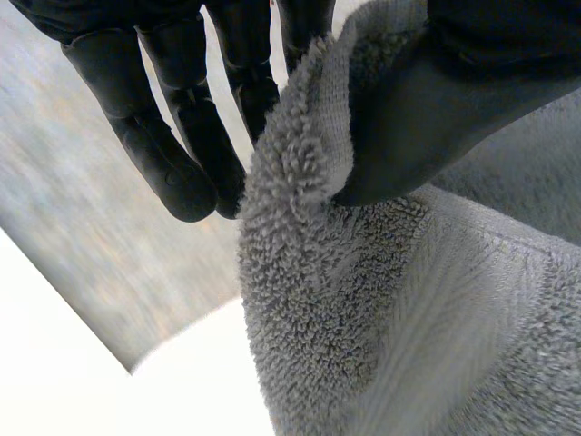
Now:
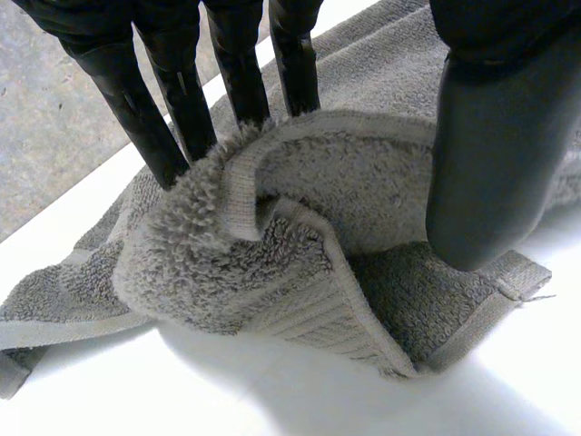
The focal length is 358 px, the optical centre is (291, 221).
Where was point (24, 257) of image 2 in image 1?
[233, 351]
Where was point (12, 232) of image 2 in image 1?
[211, 313]
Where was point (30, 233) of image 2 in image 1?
[231, 323]
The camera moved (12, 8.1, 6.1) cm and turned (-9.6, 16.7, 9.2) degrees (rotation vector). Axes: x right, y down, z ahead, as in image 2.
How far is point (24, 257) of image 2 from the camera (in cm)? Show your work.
Same point in image 1: (233, 351)
Lens distortion: small
Without the rotation = (233, 351) rotated by (9.6, -16.7, -9.2) degrees = (142, 311)
Parallax in x = 142 - 24 = 118 px
Pixels from centre = 142 - 291 = -149 px
Depth = (focal length * move right - pixels from centre * move ahead) / parallax = (358 * 12 - (-149) * 6.1) / 118 = (4296 - (-908.9)) / 118 = 5204.9 / 118 = 44.1 cm
